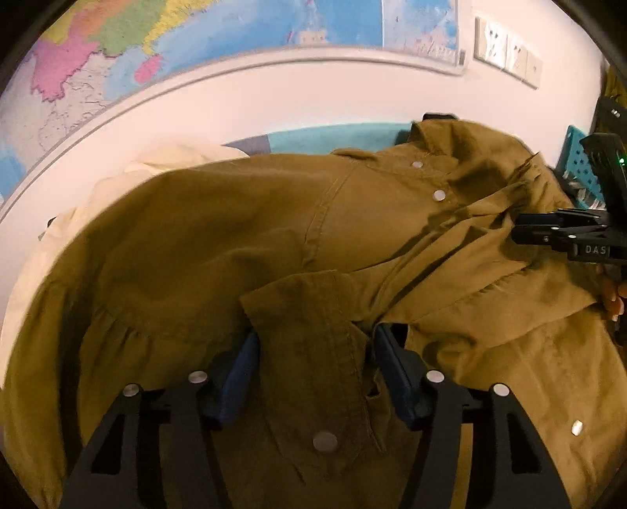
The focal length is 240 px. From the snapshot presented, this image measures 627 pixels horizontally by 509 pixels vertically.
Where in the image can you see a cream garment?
[78, 219]

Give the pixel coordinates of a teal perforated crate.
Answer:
[580,168]

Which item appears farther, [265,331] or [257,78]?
[257,78]

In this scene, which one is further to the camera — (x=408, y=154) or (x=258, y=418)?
(x=408, y=154)

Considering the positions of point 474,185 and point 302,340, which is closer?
point 302,340

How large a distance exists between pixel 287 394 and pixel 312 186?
0.441 ft

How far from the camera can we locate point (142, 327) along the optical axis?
103mm

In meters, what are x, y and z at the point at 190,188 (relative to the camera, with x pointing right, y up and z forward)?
(-0.067, 0.045, 0.116)

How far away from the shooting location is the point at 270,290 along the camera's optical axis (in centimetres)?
11.8

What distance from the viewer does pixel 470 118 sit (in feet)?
0.98

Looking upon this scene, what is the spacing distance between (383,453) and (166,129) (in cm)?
37.6

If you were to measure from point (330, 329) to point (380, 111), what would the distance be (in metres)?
0.32

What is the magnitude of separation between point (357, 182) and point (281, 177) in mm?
69

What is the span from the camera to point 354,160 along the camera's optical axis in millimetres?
213

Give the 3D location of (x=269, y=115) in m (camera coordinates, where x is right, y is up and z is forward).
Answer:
(-0.054, 0.196, 0.259)

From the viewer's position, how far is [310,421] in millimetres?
98

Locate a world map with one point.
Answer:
[156, 43]

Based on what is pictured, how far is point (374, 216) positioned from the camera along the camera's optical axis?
6.65 inches

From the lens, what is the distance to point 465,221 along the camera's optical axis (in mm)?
175

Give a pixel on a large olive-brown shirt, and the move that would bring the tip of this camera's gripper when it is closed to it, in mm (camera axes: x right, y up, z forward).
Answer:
[243, 243], offset (-38, 49, -1)

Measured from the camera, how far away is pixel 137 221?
0.325ft
